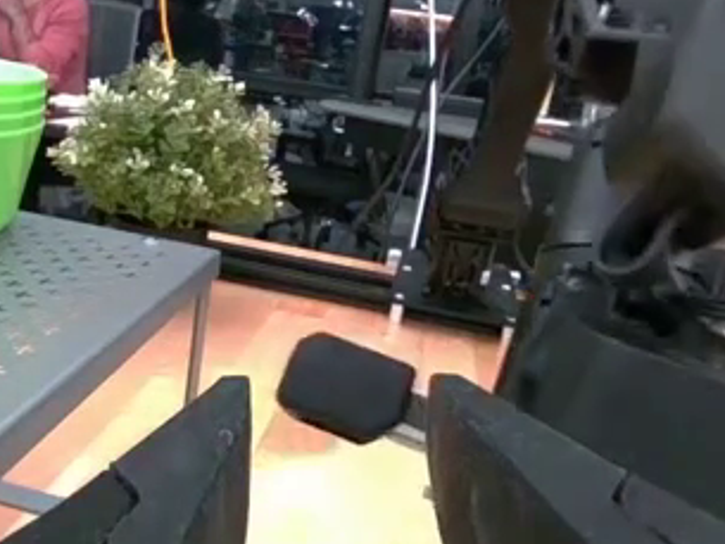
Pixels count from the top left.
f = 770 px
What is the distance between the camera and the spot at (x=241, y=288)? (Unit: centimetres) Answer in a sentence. Seen from the camera, the spot at (x=241, y=288) lies at a depth of 75.3 centimetres.
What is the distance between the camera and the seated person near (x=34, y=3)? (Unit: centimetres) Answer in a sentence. Seen from the camera, the seated person near (x=34, y=3) lies at a depth of 227.8 centimetres.
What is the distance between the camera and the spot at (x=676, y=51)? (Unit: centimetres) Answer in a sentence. Seen from the camera, the spot at (x=676, y=51) lies at a depth of 20.4 centimetres.
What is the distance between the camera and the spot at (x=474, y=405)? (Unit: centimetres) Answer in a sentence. Seen from the camera, the spot at (x=474, y=405) lies at a depth of 9.4 centimetres.
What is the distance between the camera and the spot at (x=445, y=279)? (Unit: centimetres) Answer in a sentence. Seen from the camera, the spot at (x=445, y=279) lies at a depth of 75.4 centimetres.
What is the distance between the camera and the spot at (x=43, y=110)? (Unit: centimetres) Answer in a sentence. Seen from the camera, the spot at (x=43, y=110) lies at a depth of 30.6 centimetres.
